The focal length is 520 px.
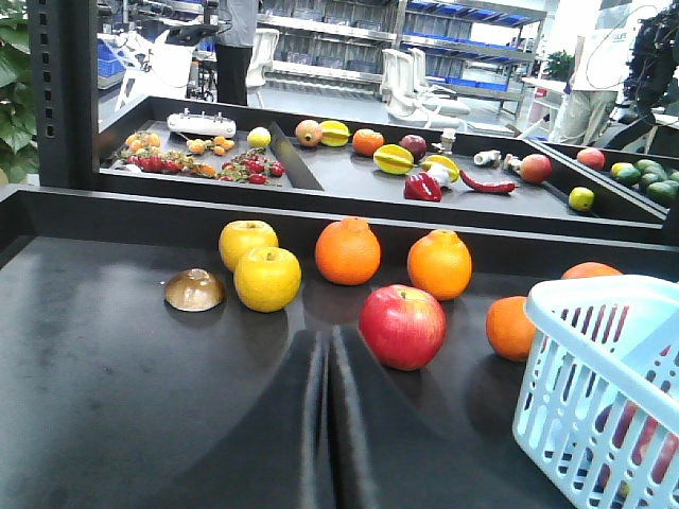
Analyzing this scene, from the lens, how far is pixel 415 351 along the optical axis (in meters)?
0.592

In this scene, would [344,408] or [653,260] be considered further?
[653,260]

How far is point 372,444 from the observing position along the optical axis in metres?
0.073

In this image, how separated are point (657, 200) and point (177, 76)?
215.5 centimetres

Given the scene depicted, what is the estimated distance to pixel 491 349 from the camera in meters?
0.697

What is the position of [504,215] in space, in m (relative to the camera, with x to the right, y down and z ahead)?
(0.334, -0.031, 1.000)

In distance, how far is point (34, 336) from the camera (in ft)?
1.931

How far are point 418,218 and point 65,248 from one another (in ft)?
1.956

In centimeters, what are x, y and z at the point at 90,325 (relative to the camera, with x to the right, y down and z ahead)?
(-27.6, 10.8, 62.3)

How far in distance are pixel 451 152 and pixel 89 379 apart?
4.286 feet

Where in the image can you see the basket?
(578,371)

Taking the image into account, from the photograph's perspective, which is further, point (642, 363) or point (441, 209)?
point (441, 209)

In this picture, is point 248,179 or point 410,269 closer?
point 410,269

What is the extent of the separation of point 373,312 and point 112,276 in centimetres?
37.4

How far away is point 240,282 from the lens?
0.688 meters

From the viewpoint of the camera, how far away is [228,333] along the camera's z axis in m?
0.648

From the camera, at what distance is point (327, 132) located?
1.609 metres

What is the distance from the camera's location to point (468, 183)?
1.368 m
